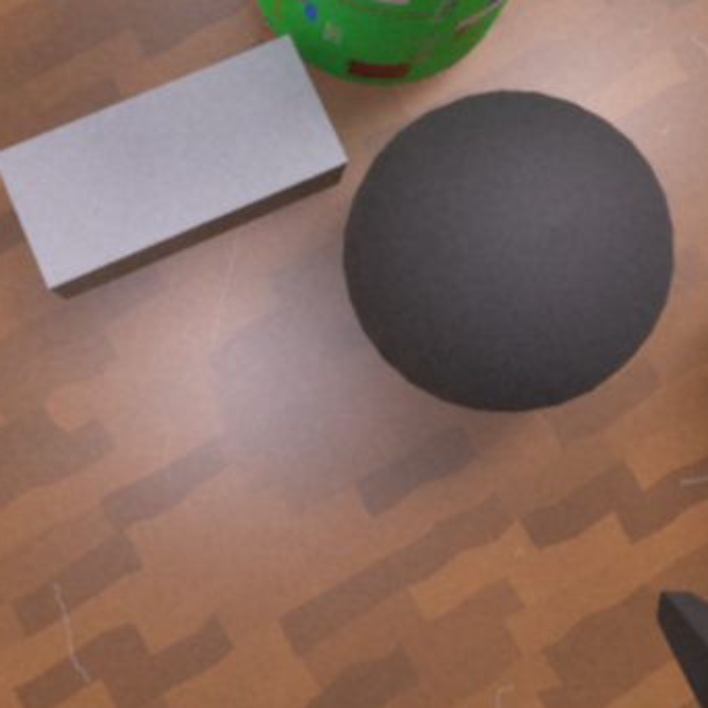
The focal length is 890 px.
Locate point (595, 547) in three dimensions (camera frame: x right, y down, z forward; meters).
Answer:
(0.057, 0.046, 0.221)

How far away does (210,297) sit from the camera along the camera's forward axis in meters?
0.21

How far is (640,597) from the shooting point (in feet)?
0.73

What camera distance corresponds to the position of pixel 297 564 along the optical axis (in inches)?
8.36

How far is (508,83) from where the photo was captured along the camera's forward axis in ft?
0.75

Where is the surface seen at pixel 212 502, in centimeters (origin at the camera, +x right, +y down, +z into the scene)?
(-3.4, 3.5, 21.1)

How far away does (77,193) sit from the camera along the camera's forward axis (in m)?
0.19

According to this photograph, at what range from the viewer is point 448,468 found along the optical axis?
21.8 cm

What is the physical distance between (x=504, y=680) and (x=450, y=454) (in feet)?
0.17

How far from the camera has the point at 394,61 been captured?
0.669 ft

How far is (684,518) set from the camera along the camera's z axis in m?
0.22
